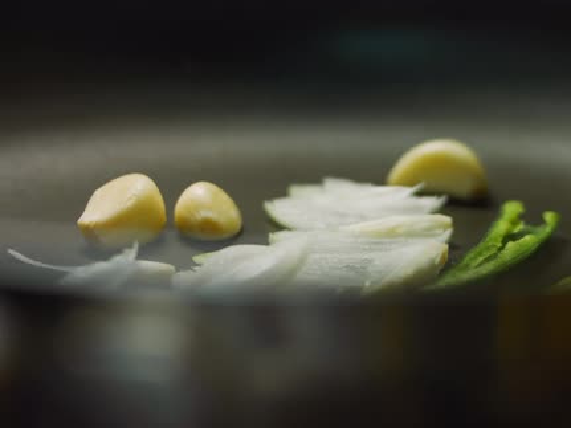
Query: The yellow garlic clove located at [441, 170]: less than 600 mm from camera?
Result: Yes
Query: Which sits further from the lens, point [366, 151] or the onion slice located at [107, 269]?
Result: Point [366, 151]
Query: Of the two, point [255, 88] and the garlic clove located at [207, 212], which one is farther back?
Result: Point [255, 88]
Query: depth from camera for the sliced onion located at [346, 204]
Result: Approx. 457 mm
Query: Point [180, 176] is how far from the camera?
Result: Approx. 474 mm
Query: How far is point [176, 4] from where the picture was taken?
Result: Approx. 525 mm
